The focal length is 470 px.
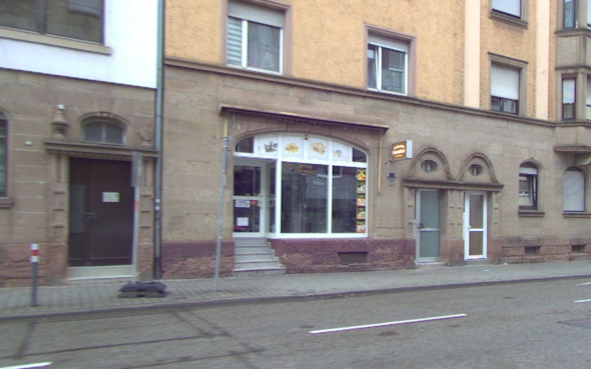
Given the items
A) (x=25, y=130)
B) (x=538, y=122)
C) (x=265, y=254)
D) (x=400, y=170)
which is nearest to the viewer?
(x=25, y=130)

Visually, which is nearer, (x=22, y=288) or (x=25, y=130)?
(x=22, y=288)

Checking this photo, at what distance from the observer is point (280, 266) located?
11.9 m

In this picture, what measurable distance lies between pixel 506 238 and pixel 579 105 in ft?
18.4

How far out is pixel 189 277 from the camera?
34.9ft

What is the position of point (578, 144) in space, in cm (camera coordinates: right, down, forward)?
(1039, -140, 1675)

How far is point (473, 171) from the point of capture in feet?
51.3

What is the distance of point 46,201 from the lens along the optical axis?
32.2 ft

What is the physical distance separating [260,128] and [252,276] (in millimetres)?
3598

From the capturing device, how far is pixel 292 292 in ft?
31.3

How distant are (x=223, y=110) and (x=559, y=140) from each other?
12737 millimetres

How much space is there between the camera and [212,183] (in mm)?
11385

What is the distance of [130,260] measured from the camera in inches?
427

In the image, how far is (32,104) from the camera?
387 inches

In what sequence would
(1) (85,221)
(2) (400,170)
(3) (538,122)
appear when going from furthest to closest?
(3) (538,122), (2) (400,170), (1) (85,221)

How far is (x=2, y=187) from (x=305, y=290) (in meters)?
6.43

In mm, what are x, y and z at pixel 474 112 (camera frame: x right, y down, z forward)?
(5961, -2303, 15439)

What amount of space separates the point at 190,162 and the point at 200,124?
917 mm

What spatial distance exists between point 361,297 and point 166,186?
5094mm

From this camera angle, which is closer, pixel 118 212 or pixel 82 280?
pixel 82 280

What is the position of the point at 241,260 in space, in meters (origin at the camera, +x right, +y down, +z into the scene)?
(-1.35, 1.81, 11.66)

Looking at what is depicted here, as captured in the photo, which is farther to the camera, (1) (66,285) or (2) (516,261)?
(2) (516,261)

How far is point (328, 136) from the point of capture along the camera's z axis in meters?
13.1
